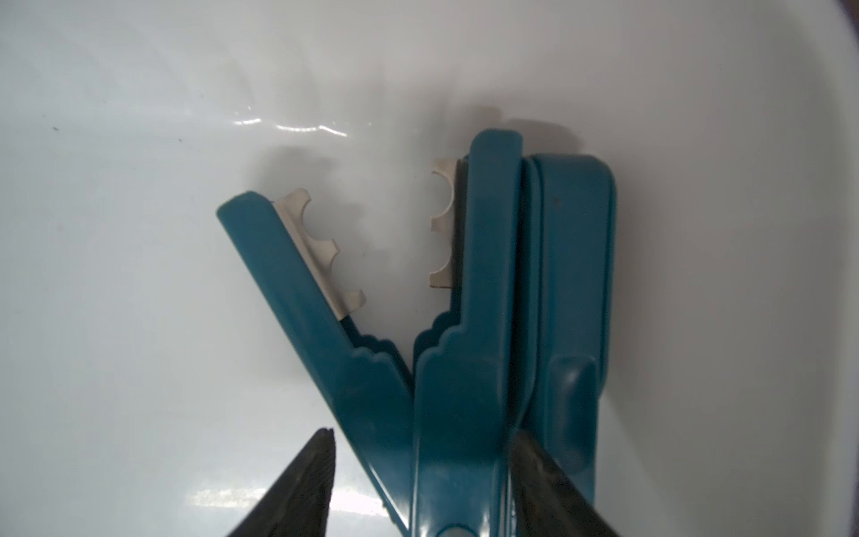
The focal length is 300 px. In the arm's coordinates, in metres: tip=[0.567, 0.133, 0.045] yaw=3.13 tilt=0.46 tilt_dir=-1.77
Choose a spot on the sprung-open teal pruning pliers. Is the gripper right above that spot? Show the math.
Sprung-open teal pruning pliers: at (372, 354)
Where the gripper would land: (421, 442)
Error right in the picture ≈ -0.016 m
Error up in the picture ≈ 0.025 m
Picture right, in the arm's axes = (cos(yaw), sin(yaw)) = (cos(3.13), sin(3.13)) = (-1.000, 0.012)
Picture up, in the arm's axes = (-sin(yaw), cos(yaw)) = (-0.012, -1.000)
Move = error right × picture right + error up × picture up = -0.016 × (-1.000, 0.012) + 0.025 × (-0.012, -1.000) = (0.016, -0.025) m
Goal = tip + move = (0.567, 0.133) + (0.016, -0.025) = (0.583, 0.108) m
Length of the move = √(0.016² + (-0.025)²) = 0.030 m
Lined up (within 0.02 m)? 0.030 ≥ 0.02, so no
